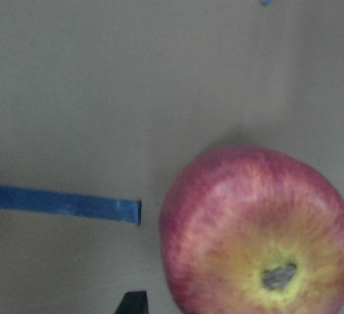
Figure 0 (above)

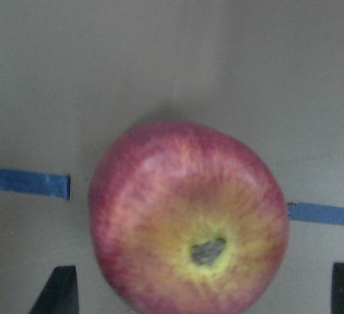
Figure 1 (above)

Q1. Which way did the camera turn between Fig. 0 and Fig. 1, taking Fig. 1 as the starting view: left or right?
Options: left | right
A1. left

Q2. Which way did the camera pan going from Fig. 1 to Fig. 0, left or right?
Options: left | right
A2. left

